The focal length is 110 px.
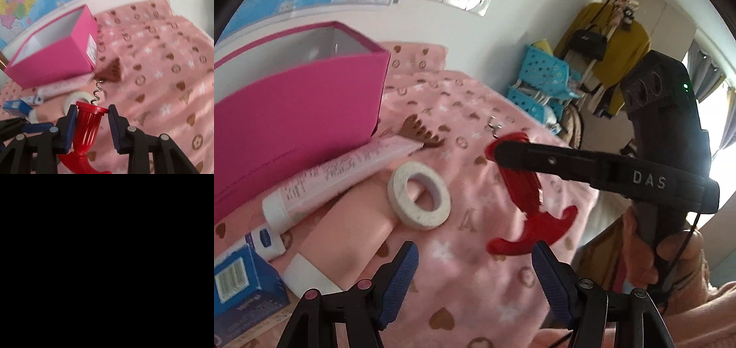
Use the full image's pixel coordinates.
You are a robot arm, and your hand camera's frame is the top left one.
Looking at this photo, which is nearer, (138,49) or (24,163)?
(24,163)

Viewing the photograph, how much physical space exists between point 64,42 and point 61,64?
6.4cm

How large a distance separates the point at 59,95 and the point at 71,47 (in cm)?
10.1

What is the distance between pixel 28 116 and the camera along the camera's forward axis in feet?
0.65

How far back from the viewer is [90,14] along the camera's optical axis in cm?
32.0

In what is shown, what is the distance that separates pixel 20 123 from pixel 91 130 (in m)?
0.14

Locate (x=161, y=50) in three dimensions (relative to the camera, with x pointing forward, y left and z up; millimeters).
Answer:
(228, -125, 79)

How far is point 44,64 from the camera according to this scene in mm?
234

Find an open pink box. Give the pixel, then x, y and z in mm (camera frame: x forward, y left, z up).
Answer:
(57, 57), at (219, 104, 62)

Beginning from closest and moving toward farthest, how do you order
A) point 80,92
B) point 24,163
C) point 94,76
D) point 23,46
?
point 24,163
point 80,92
point 94,76
point 23,46

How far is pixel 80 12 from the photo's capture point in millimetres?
335

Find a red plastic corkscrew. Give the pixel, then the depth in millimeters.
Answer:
[88, 126], 102 millimeters

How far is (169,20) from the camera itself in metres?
0.29

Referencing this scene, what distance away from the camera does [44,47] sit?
196mm

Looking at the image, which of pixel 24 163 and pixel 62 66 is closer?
pixel 24 163

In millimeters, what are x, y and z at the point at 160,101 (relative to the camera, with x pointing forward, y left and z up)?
(164, -85, -24)

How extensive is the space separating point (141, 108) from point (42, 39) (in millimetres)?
488

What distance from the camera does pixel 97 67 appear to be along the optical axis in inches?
10.42

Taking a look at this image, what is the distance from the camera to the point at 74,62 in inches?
9.20
